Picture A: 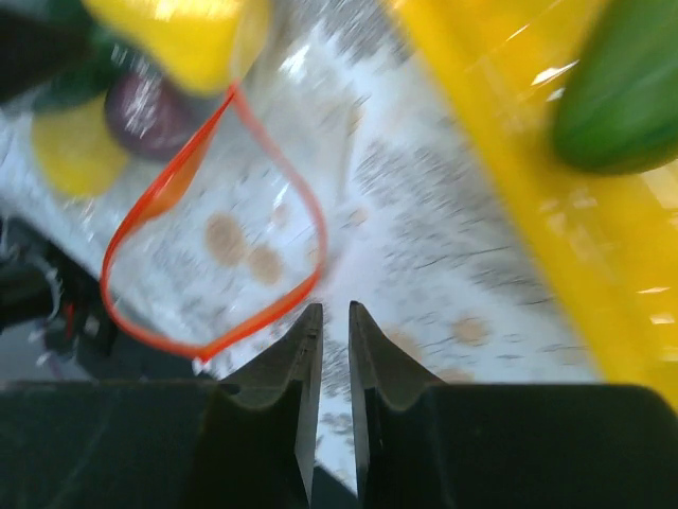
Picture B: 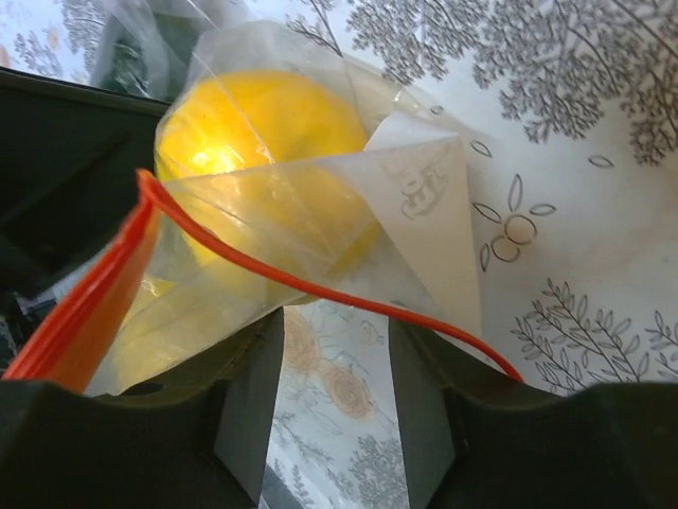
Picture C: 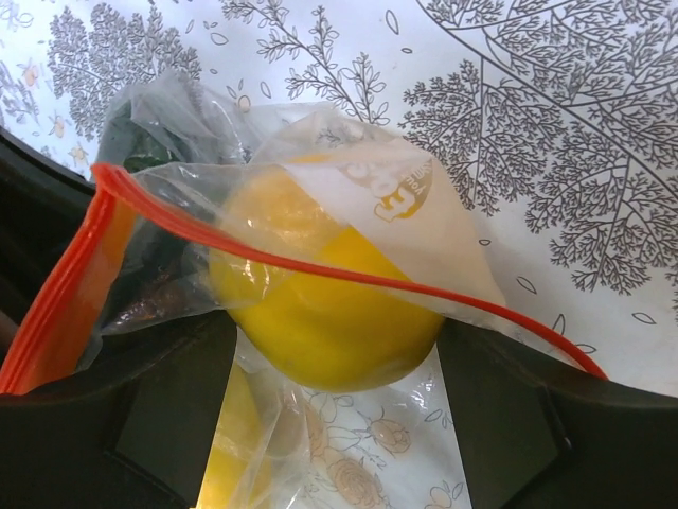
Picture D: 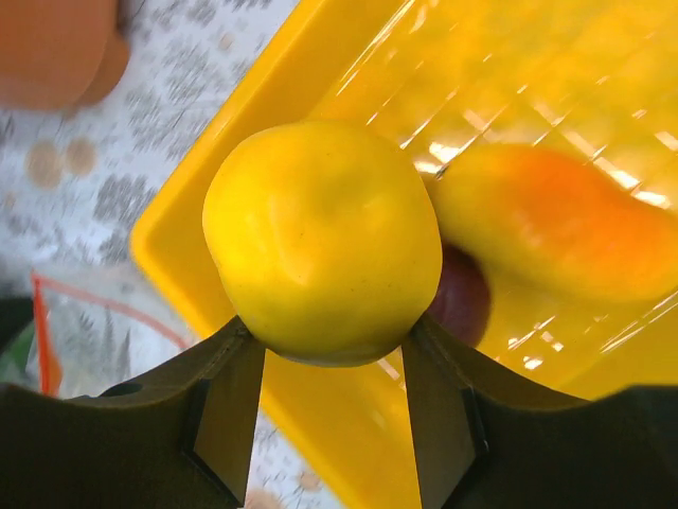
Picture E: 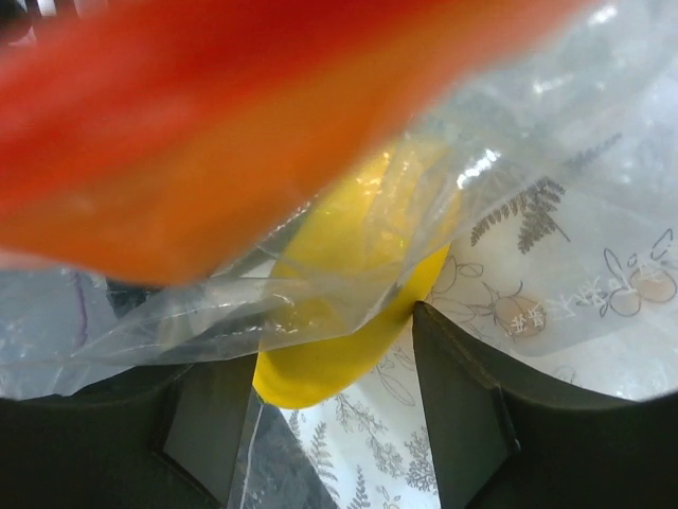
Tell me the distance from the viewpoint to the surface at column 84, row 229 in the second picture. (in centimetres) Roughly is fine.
The depth is 14 cm.
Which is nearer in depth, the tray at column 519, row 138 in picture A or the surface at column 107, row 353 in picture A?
the tray at column 519, row 138 in picture A
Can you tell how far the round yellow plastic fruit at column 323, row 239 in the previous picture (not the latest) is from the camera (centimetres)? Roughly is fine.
10 cm from the camera.
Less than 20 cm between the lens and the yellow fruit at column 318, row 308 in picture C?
Yes.
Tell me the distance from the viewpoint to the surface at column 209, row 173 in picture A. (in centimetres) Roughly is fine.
30 cm from the camera.
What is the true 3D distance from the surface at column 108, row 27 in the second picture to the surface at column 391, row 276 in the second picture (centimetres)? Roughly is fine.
approx 24 cm
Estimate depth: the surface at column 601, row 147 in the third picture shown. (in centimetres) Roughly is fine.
Approximately 12 cm.
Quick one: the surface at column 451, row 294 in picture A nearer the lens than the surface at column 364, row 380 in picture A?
No.
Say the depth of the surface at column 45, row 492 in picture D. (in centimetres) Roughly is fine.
Its depth is about 4 cm.
